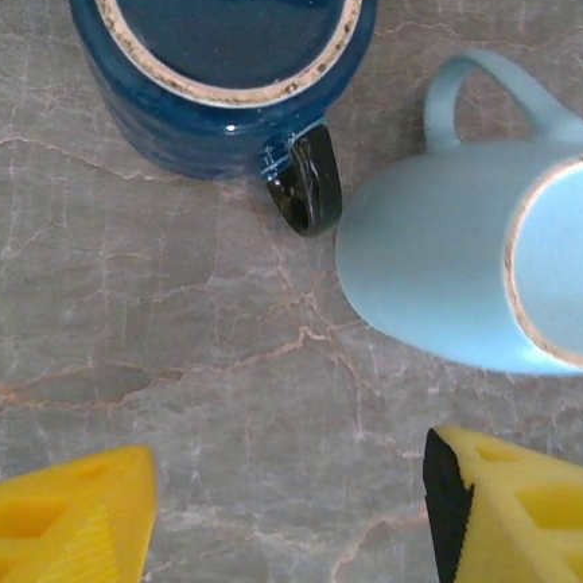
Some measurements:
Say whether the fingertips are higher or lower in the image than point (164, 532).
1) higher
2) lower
1
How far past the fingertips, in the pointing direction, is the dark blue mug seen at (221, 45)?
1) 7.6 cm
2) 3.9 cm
1
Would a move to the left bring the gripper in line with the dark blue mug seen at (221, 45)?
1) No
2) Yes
2
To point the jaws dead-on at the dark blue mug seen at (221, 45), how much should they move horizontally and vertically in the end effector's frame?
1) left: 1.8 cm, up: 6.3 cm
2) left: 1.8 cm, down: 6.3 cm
1
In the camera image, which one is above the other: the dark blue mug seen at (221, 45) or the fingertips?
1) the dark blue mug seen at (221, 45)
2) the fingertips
1
